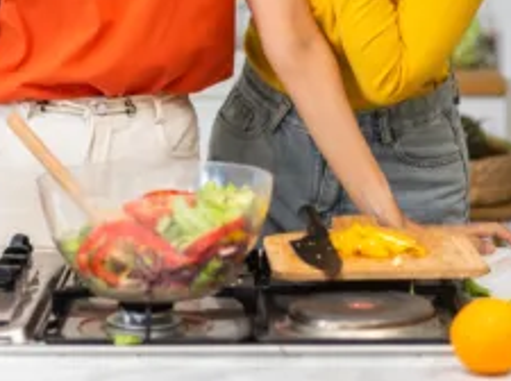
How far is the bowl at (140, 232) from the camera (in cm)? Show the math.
Opposite edges: (39, 198), (271, 198)
Real size across the line of sight: about 25.1 cm
Size in pixels = 271 - 39 = 232 px
Focal length: about 2150 px
Distance from the camera = focal length * real size / size in pixels = 2150 * 25.1 / 232 = 232.6 cm
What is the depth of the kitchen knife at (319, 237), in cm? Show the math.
Opposite edges: (305, 205), (333, 278)
Real size across the line of sight: about 8.5 cm
Size in pixels = sqrt((333 - 305)^2 + (278 - 205)^2) = 78 px
Distance from the camera = focal length * real size / size in pixels = 2150 * 8.5 / 78 = 234.3 cm
